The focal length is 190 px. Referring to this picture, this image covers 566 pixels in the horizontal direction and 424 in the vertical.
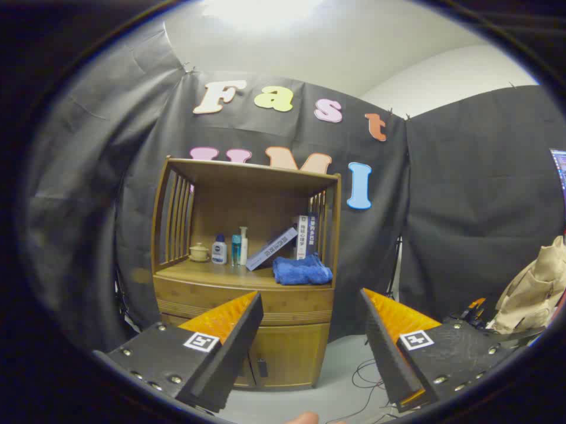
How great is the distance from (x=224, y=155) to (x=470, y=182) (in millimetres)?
1269

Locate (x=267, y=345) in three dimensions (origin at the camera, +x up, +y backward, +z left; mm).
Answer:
(-492, -480, 74)

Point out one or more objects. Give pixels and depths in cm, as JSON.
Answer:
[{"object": "blue folded towel", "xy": [303, 270], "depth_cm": 52.6}]

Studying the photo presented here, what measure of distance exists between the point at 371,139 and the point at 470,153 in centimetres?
62.7

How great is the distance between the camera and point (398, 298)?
3.202 ft

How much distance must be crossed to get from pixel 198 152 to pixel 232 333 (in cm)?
95.6

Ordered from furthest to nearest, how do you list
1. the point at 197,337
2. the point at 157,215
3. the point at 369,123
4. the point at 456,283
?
the point at 369,123, the point at 456,283, the point at 157,215, the point at 197,337

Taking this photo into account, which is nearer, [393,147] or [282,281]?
[282,281]

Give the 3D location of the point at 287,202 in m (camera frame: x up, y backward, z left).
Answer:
(0.048, -0.883, -0.019)

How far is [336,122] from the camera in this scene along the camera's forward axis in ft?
3.252

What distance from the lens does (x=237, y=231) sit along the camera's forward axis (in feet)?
2.742

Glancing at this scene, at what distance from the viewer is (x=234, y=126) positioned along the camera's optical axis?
88.0 cm

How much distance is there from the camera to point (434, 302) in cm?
72.0

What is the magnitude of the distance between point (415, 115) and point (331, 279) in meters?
1.477

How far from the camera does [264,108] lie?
36.09 inches

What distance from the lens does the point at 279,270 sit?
0.538 meters

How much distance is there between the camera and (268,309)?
18.86 inches
